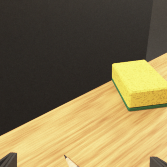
> quick check: the sponge left or right of the tool tip
right
> Advance the TCP 7 cm along its approach direction: would it remain short of the sponge? (Y/N)
Y
> how much up/down does the arm need to go, in the tool frame, to face the sponge straight on
(Unit: centimeters) No need to be exact.
up: 4
